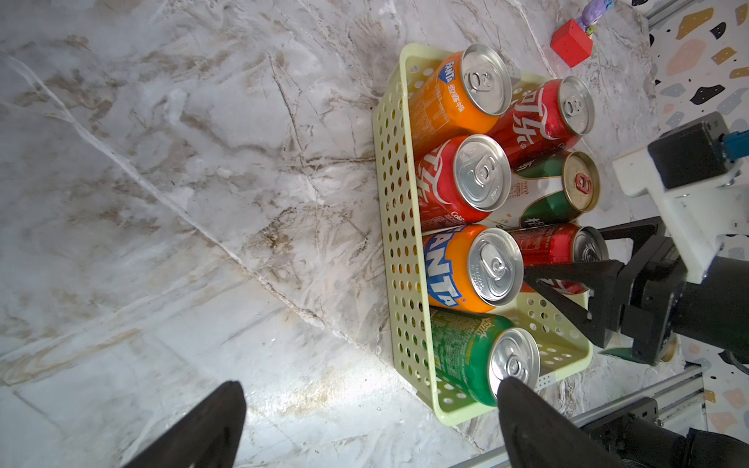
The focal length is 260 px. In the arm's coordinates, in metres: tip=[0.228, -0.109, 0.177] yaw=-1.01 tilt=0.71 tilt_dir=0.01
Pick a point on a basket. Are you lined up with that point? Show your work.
Basket: at (565, 348)
Going straight down, the gripper lands at: (297, 321)
Error right in the picture ≈ 0.288 m
Error up in the picture ≈ -0.037 m
Picture right, in the arm's axes = (cos(yaw), sin(yaw)) = (cos(-1.01), sin(-1.01)) = (0.532, -0.847)
Picture up, in the arm's axes = (-sin(yaw), cos(yaw)) = (0.847, 0.532)
Move = error right × picture right + error up × picture up = 0.288 × (0.532, -0.847) + (-0.037) × (0.847, 0.532) = (0.122, -0.264) m
Goal = tip + move = (0.228, -0.109) + (0.122, -0.264) = (0.350, -0.373) m
Length of the move = √(0.122² + (-0.264)²) = 0.291 m
Lined up (within 0.02 m)? 0.291 ≥ 0.02, so no
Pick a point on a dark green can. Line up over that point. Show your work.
Dark green can: at (485, 350)
Going straight down, the gripper lands at: (297, 321)
Error right in the picture ≈ 0.114 m
Error up in the picture ≈ -0.010 m
Picture right, in the arm's axes = (cos(yaw), sin(yaw)) = (cos(-1.01), sin(-1.01)) = (0.532, -0.847)
Picture up, in the arm's axes = (-sin(yaw), cos(yaw)) = (0.847, 0.532)
Move = error right × picture right + error up × picture up = 0.114 × (0.532, -0.847) + (-0.010) × (0.847, 0.532) = (0.052, -0.102) m
Goal = tip + move = (0.228, -0.109) + (0.052, -0.102) = (0.280, -0.211) m
Length of the move = √(0.052² + (-0.102)²) = 0.114 m
Lined up before moving (within 0.02 m)? 0.114 ≥ 0.02, so no
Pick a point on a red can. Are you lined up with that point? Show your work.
Red can: at (550, 119)
Going straight down, the gripper lands at: (297, 321)
Error right in the picture ≈ 0.207 m
Error up in the picture ≈ 0.175 m
Picture right, in the arm's axes = (cos(yaw), sin(yaw)) = (cos(-1.01), sin(-1.01)) = (0.532, -0.847)
Picture up, in the arm's axes = (-sin(yaw), cos(yaw)) = (0.847, 0.532)
Move = error right × picture right + error up × picture up = 0.207 × (0.532, -0.847) + 0.175 × (0.847, 0.532) = (0.258, -0.082) m
Goal = tip + move = (0.228, -0.109) + (0.258, -0.082) = (0.486, -0.191) m
Length of the move = √(0.258² + (-0.082)²) = 0.271 m
Lined up (within 0.02 m)? 0.271 ≥ 0.02, so no
